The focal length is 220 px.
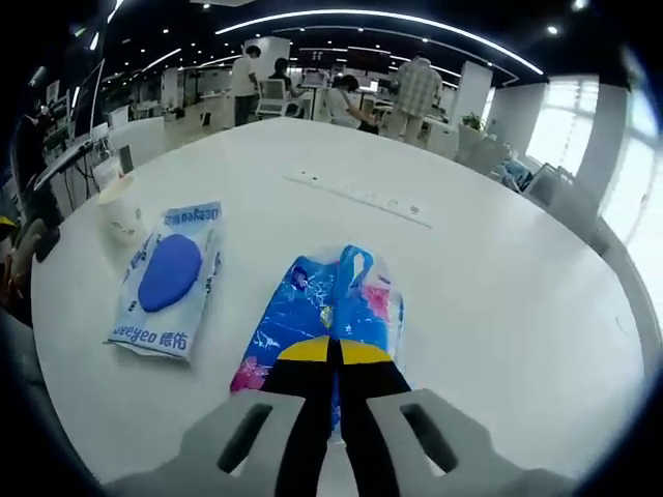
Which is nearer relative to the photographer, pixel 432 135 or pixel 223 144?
pixel 223 144

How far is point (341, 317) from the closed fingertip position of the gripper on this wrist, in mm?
14

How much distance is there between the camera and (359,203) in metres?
0.397

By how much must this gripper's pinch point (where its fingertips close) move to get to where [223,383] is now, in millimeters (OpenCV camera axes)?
(-107, 63, 14)

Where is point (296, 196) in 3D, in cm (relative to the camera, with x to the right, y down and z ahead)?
(-7.0, -9.0, 39.2)

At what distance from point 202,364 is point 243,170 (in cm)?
43.7

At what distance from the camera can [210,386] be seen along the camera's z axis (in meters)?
0.136

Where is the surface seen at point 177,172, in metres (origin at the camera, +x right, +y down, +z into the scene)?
(-0.415, -0.193, 0.444)

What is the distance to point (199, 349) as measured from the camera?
159 millimetres

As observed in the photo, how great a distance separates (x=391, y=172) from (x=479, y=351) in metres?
0.489

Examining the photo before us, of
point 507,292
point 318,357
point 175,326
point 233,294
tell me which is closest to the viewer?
point 318,357

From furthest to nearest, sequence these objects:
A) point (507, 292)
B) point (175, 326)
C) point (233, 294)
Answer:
point (507, 292)
point (233, 294)
point (175, 326)

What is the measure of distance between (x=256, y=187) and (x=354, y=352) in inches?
15.20

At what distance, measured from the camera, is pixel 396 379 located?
0.237 ft

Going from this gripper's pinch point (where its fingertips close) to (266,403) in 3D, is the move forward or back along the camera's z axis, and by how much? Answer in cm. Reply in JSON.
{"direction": "back", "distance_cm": 7.3}

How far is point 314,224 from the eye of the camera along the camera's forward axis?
1.082 ft

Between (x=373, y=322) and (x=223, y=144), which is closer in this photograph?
(x=373, y=322)

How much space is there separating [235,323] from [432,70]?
9.015 ft

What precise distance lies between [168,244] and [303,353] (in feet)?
0.845

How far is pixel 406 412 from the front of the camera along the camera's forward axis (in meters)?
0.055

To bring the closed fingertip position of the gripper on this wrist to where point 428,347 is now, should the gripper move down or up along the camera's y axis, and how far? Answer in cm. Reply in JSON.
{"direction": "down", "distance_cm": 5.0}

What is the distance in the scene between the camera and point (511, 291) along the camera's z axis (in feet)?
0.869

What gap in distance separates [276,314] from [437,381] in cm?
16.3

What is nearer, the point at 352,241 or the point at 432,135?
the point at 352,241

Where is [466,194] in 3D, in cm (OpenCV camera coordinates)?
(38.4, -15.0, 54.6)

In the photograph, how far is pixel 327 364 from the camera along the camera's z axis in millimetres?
84

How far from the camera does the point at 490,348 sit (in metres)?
0.190
